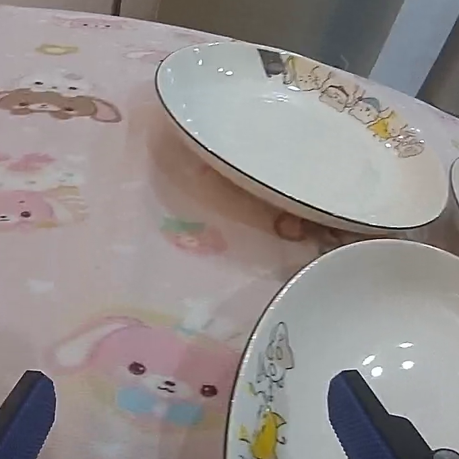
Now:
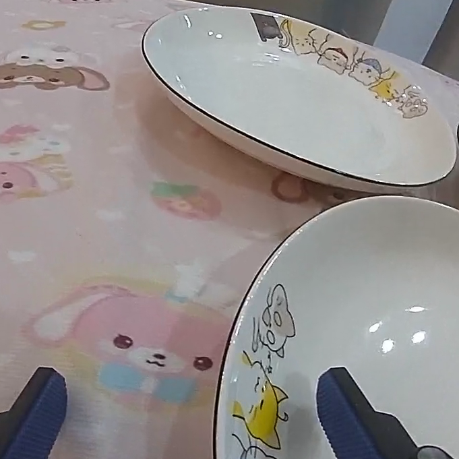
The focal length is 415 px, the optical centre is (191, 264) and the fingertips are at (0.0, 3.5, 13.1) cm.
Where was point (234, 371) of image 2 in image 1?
[241, 399]
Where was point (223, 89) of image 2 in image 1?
[230, 127]
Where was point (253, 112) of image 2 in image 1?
[257, 150]
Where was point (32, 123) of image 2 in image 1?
[47, 152]
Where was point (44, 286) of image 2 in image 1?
[63, 315]
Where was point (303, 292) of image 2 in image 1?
[303, 329]
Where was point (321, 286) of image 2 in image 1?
[319, 324]
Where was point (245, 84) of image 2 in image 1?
[251, 122]
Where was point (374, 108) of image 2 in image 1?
[371, 147]
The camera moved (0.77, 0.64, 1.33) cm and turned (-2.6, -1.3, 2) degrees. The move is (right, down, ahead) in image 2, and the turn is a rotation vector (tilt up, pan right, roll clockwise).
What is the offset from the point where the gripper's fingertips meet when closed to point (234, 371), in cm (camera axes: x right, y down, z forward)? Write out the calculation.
Match in image 1: (241, 399)
Lens distortion: too large to triangulate
Depth by eye ≈ 10.3 cm
Right of the camera = (x - centre x) * depth / focal length = (234 - 191) * 10.3 / 415 = 1.1 cm
Down from the camera = (y - centre y) * depth / focal length = (371 - 264) * 10.3 / 415 = 2.7 cm
From the fingertips = (right, down, depth) - fingertips = (1.1, 2.7, 10.3) - (0.0, 3.5, 13.1) = (1.1, -0.8, -2.8) cm
Between the fingers? maybe
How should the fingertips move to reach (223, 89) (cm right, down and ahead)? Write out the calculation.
Match in image 1: (230, 127)
Lens distortion: too large to triangulate
Depth by eye ≈ 24.9 cm
Right of the camera ≈ 2.0 cm
Down from the camera ≈ -11.1 cm
From the fingertips = (right, down, depth) - fingertips = (2.0, -11.1, 24.9) - (0.0, 3.5, 13.1) = (2.0, -14.6, 11.8) cm
Between the fingers? no
